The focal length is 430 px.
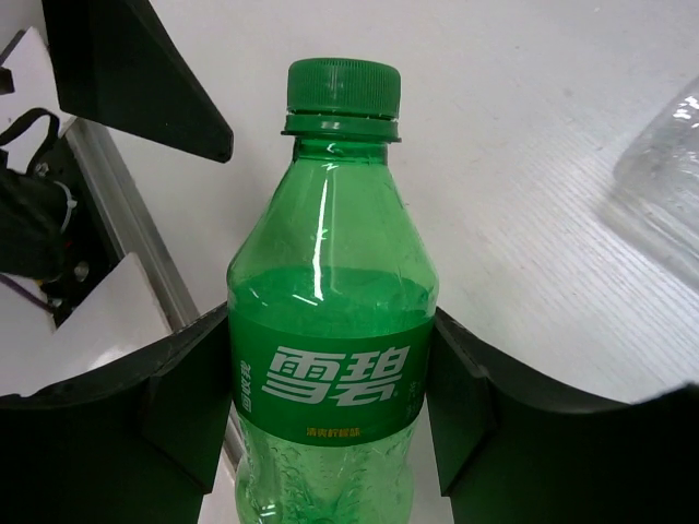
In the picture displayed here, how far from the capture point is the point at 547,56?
270 millimetres

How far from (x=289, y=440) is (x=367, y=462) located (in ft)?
0.081

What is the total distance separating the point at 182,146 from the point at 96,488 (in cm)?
14.4

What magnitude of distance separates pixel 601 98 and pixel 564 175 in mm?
50

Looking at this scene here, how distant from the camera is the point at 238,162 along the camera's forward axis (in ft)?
1.211

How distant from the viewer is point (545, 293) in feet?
0.810

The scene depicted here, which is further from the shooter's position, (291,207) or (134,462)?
(291,207)

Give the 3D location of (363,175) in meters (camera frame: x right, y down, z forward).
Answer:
(0.004, -0.025, 0.115)

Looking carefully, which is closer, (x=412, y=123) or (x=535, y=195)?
(x=535, y=195)

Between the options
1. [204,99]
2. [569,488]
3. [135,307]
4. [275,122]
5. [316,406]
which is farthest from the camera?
[135,307]

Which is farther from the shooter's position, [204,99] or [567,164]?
[567,164]

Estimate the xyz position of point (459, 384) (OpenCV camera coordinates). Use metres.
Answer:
(0.025, 0.027, 0.098)

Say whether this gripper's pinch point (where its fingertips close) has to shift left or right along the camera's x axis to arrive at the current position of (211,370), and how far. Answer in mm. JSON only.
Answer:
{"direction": "left", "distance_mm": 31}

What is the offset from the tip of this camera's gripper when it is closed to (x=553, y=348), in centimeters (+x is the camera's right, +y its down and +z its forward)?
(12.1, 2.9, 9.1)

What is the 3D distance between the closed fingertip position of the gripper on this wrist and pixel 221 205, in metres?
0.253

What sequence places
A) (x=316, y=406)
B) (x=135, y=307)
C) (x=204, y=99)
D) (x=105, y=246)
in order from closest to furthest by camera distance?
1. (x=316, y=406)
2. (x=204, y=99)
3. (x=135, y=307)
4. (x=105, y=246)

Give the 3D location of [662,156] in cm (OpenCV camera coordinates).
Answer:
(17.2, -6.2, 23.2)

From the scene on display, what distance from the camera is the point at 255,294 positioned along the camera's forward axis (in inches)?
4.37

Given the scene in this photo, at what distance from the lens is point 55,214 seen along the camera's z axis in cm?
44.0

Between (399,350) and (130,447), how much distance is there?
65 mm

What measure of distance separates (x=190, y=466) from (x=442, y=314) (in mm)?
80

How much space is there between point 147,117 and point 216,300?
0.200 meters

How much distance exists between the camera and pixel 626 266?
231 millimetres

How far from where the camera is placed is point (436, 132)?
11.58 inches

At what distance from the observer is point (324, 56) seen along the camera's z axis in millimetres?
353

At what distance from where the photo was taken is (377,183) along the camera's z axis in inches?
4.59

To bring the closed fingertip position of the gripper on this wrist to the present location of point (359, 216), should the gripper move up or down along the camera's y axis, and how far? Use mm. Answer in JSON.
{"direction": "up", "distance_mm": 30}
